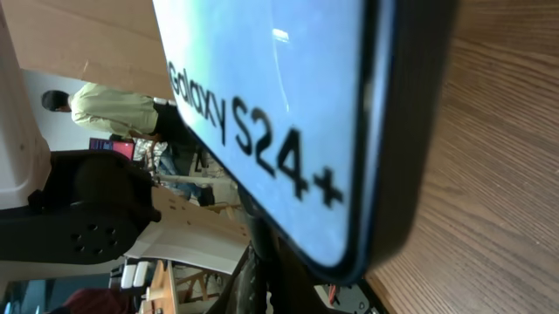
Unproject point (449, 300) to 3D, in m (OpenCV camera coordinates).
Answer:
(0.209, 0.176, 0.340)

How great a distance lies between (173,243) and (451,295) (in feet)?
1.081

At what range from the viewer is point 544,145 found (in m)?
0.283

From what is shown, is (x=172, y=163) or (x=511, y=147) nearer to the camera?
(x=511, y=147)

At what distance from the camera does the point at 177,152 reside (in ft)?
11.300

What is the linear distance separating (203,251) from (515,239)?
33.1 cm

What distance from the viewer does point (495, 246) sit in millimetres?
308

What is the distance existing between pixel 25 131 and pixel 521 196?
1.461ft

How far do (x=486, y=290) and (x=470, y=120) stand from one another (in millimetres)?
194

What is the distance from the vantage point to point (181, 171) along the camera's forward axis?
3.421 metres

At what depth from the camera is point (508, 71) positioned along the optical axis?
0.317 meters

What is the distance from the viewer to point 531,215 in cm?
28.5

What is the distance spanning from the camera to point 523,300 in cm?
28.3

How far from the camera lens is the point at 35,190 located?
211 millimetres

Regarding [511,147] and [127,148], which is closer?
[511,147]

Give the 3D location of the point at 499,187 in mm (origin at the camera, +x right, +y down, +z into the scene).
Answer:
(246, 36, 311)

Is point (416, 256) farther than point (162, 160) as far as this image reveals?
No

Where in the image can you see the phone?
(279, 104)
